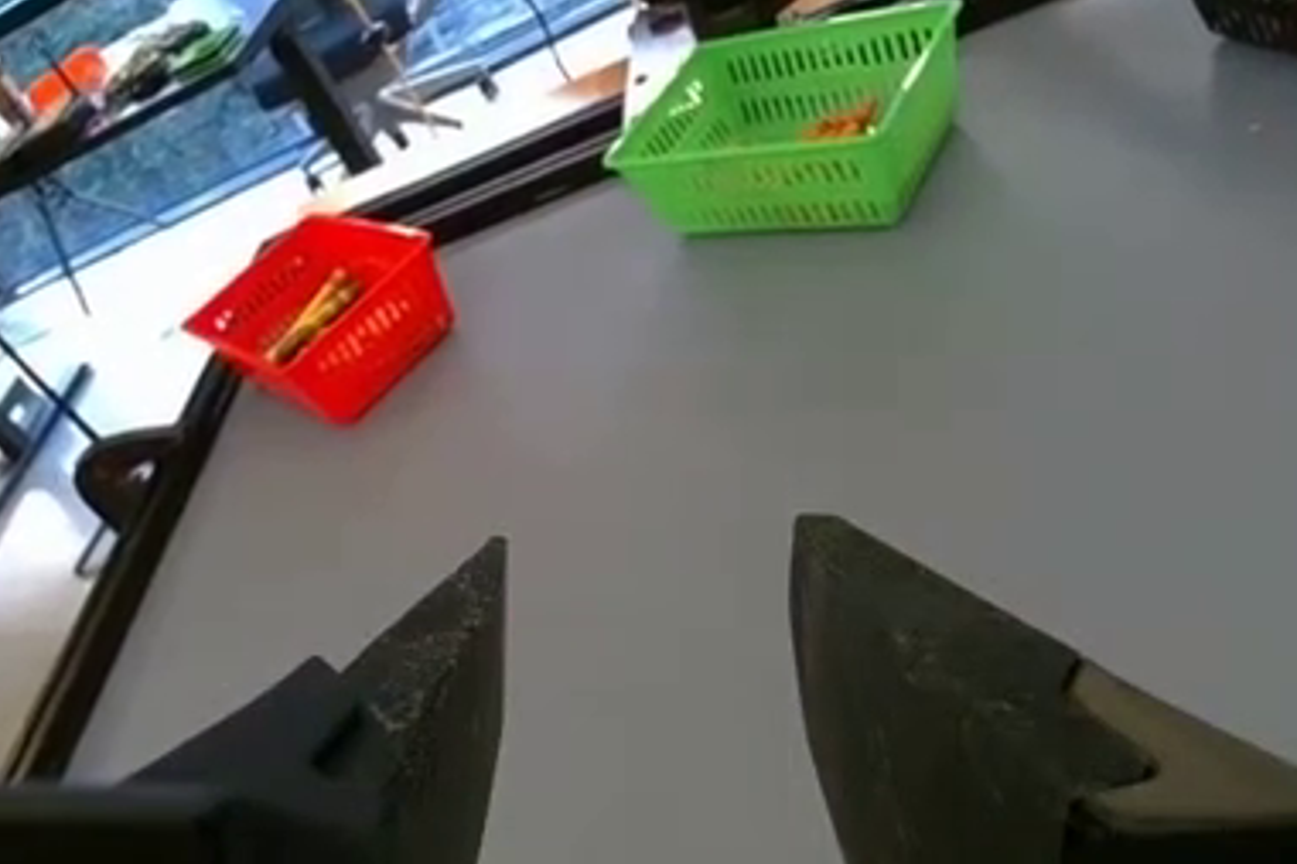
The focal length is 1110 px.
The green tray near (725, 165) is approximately 16.1 cm in width.
